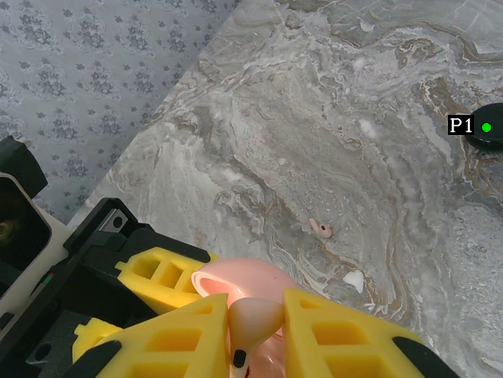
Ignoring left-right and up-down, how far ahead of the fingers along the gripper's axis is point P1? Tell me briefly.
Looks like 21.1 cm.
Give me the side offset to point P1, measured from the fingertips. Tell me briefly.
21.5 cm right, approximately.
